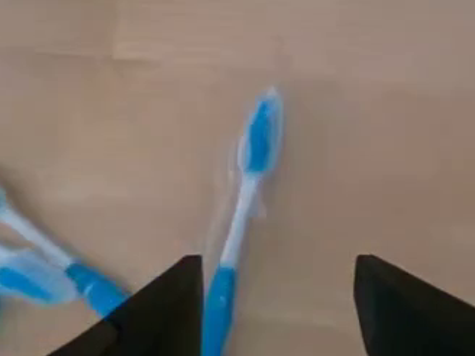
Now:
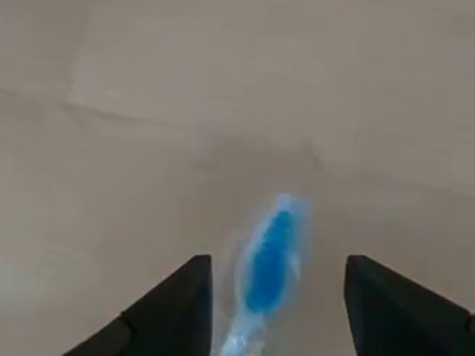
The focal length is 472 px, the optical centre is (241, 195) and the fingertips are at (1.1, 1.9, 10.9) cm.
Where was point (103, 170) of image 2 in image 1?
[143, 101]
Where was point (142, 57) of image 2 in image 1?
[161, 16]
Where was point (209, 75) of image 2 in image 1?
[210, 20]
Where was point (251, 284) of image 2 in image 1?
[249, 153]
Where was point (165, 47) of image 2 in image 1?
[177, 5]
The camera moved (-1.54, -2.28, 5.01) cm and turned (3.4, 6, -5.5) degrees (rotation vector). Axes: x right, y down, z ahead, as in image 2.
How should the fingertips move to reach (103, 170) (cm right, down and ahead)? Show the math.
In image 1: (143, 101)
Lens distortion: small
Without the rotation = (143, 101) rotated by (-3.4, -6, 5.5) degrees = (100, 116)
Shift in y = 116 − 170 = -54 px
Pixels from centre = 116 − 195 = -79 px
Depth = (focal length × move down − pixels from centre × move ahead) / shift = (472 × (-2.28) − (-79) × 5.01) / (-54) = (-1076.16 − (-395.79)) / (-54) = -680.37 / (-54) = 12.6 cm
Right of the camera = (x − centre x) × depth / focal length = (103 − 241) × 12.6 / 472 = -3.7 cm
Down from the camera = (y − centre y) × depth / focal length = (170 − 195) × 12.6 / 472 = -0.7 cm
From the fingertips = (right, down, depth) − fingertips = (-3.7, -0.7, 12.6) − (1.1, 1.9, 10.9) = (-4.8, -2.6, 1.7) cm
Would the fingertips close on that exact spot? no
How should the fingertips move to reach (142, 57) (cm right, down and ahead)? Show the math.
In image 1: (161, 16)
Lens distortion: small
Without the rotation = (161, 16) rotated by (-3.4, -6, 5.5) degrees = (128, 35)
Shift in y = 35 − 57 = -22 px
Pixels from centre = 35 − 195 = -160 px
Depth = (focal length × move down − pixels from centre × move ahead) / shift = (472 × (-2.28) − (-160) × 5.01) / (-22) = (-1076.16 − (-801.6)) / (-22) = -274.56 / (-22) = 12.5 cm
Right of the camera = (x − centre x) × depth / focal length = (142 − 241) × 12.5 / 472 = -2.6 cm
Down from the camera = (y − centre y) × depth / focal length = (57 − 195) × 12.5 / 472 = -3.7 cm
From the fingertips = (right, down, depth) − fingertips = (-2.6, -3.7, 12.5) − (1.1, 1.9, 10.9) = (-3.7, -5.6, 1.6) cm
Would the fingertips close on that exact spot? no
